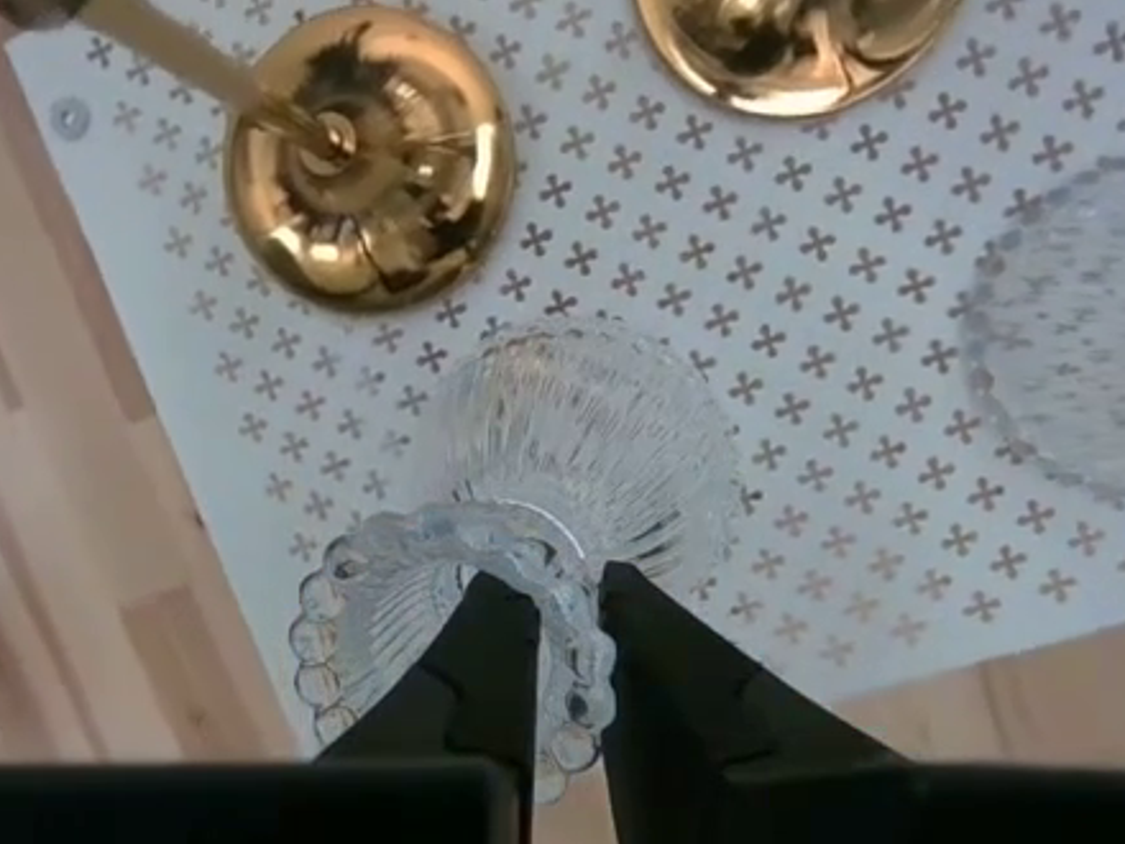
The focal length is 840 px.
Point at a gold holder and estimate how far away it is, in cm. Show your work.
Location: (781, 52)
Opposite edges: (658, 53), (924, 53)
Apparent size = 924 - 658 = 266 px
Physical size ≈ 5.3 cm
Distance = focal length * physical size / apparent size = 840 * 5.3 / 266 = 16.7 cm
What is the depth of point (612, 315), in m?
0.186
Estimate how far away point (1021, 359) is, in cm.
17.4
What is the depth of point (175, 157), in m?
0.195
